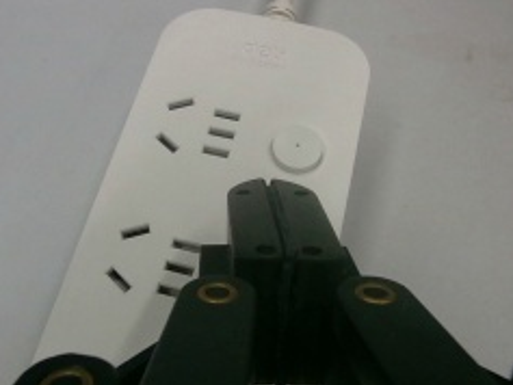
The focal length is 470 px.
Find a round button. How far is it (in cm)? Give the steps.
Pixel: (297, 150)
Edges: (271, 148), (323, 148)
Size in pixels = 323 - 271 = 52 px
Actual size ≈ 1.5 cm
Depth = focal length · actual size / size in pixels = 470 · 1.5 / 52 = 13.6 cm
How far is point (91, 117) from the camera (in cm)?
17.6
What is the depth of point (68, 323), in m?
0.119
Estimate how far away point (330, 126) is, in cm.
13.8
